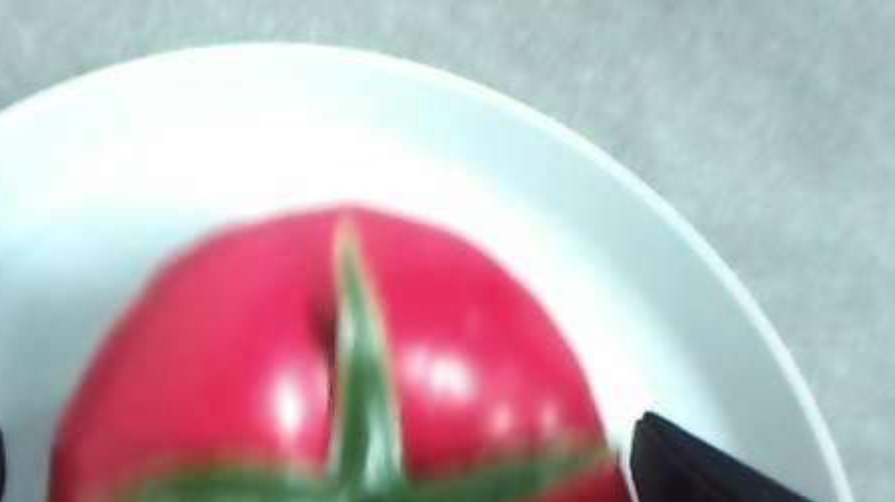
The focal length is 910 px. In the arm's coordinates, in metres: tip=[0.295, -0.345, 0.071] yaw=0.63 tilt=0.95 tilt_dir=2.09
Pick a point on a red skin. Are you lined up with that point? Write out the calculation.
Red skin: pixel (263, 409)
Spot straight below the gripper: (328, 443)
Error right in the image ~ -0.012 m
Error up in the image ~ -0.006 m (measured in the arm's xy plane; from this camera angle, the point appears above the landing spot)
Image right, in the arm's axes = (cos(yaw), sin(yaw)) = (cos(0.63), sin(0.63)) = (0.808, 0.589)
Image up, in the arm's axes = (-sin(yaw), cos(yaw)) = (-0.589, 0.808)
Move = error right * image right + error up * image up = -0.012 * (0.808, 0.589) + (-0.006) * (-0.589, 0.808) = (-0.006, -0.012) m
New position = tip + move = (0.295, -0.345) + (-0.006, -0.012) = (0.289, -0.357) m
Distance to move = sqrt((-0.006)**2 + (-0.012)**2) = 0.013 m
Lined up (within 0.02 m)? 0.013 < 0.02, so yes
